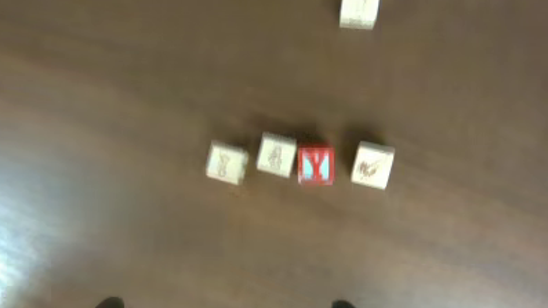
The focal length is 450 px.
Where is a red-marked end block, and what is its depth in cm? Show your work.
Position in the image: (315, 156)
Endpoints: (316, 147), (316, 184)
Apparent size = 184 - 147 = 37 px
Actual size ≈ 3.2 cm
Depth = focal length × actual size / apparent size = 450 × 3.2 / 37 = 38.9 cm
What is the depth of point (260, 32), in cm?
42.5
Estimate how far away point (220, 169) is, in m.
0.409
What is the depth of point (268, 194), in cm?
42.7
